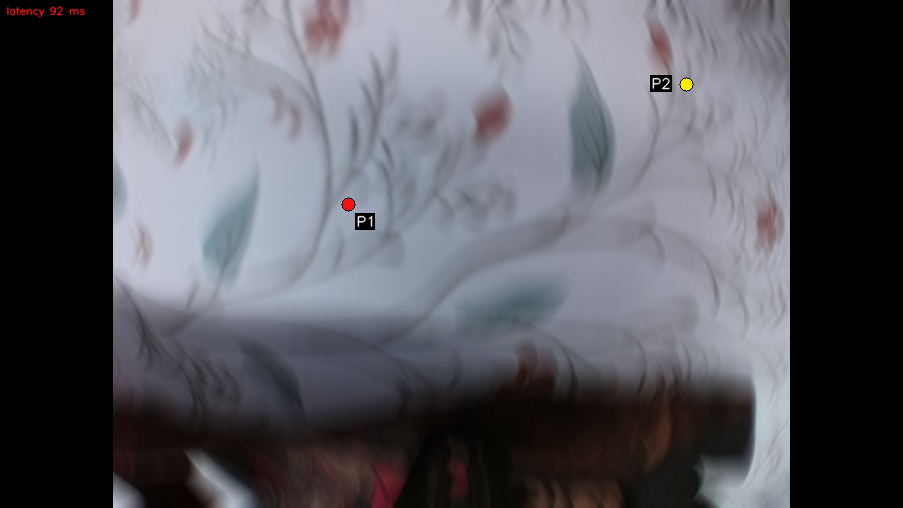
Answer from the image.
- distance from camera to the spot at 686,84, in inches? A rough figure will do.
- Approximately 3 inches.
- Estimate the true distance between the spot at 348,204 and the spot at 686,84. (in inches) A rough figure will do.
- Approximately 4 inches.
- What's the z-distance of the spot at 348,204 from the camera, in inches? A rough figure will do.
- Approximately 3 inches.
